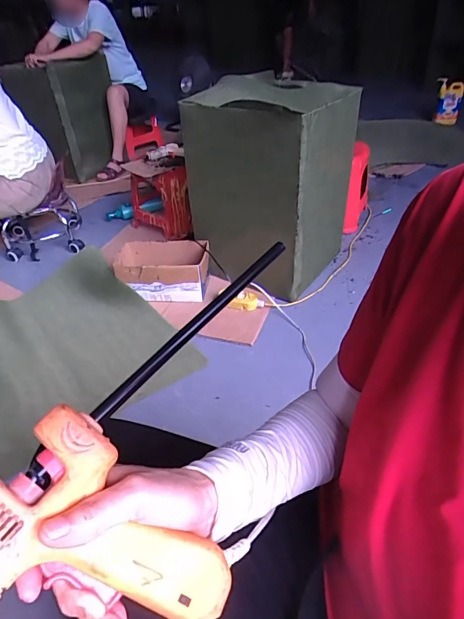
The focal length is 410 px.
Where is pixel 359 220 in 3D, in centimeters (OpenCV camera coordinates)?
(52.9, -37.0, 171.9)

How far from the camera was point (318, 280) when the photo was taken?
1410 mm

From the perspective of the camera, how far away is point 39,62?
74.88 inches

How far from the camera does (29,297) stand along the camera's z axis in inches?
51.83

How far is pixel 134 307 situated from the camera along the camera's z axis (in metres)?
1.307

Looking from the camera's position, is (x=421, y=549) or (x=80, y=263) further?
(x=80, y=263)

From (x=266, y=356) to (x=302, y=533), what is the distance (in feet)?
2.479

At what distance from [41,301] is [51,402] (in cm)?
38.6

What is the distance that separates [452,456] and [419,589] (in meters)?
0.084

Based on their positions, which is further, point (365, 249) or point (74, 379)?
point (365, 249)

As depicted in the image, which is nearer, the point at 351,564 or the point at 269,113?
the point at 351,564

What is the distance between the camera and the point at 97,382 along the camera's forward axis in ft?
3.630

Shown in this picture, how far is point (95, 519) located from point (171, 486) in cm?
5.1

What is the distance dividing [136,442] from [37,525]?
0.225 m

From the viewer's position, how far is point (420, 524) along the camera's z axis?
10.23 inches

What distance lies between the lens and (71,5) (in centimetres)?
213.8

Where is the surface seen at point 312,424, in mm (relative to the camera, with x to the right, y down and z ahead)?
(77, 111, 400)

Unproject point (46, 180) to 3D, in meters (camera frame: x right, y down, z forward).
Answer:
(-0.655, -0.455, 1.466)

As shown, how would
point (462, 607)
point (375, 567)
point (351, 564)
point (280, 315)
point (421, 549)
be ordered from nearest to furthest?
point (462, 607) → point (421, 549) → point (375, 567) → point (351, 564) → point (280, 315)

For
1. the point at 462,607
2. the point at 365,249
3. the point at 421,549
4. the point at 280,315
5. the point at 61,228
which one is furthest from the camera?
the point at 61,228

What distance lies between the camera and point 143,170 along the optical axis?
1.542 metres

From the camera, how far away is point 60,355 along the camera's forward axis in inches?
46.64

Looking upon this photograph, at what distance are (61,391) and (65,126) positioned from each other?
4.977ft
